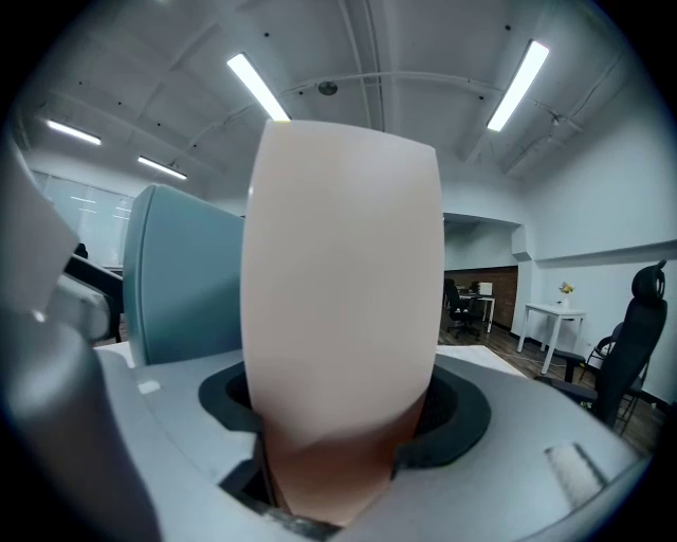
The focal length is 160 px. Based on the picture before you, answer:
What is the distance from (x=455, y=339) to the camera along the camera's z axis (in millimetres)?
2270

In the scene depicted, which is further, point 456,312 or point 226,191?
point 226,191

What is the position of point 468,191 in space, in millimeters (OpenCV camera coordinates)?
(2145, -1308, 2137)

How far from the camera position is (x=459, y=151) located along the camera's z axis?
7.013 feet

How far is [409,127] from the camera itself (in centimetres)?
197.2

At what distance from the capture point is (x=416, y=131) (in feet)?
6.651

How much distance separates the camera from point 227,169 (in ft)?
11.500

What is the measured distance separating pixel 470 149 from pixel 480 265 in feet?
9.579

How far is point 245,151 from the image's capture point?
291.9 centimetres

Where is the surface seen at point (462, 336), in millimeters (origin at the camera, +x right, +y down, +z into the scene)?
(2198, 1235, 2363)

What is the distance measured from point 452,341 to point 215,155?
253.12 inches

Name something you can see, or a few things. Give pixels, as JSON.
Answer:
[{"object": "beige box", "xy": [343, 296]}]

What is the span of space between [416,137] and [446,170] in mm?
791

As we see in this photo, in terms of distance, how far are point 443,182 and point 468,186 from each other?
0.448 metres

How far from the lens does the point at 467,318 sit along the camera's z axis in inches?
93.54

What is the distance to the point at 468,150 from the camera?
1889mm
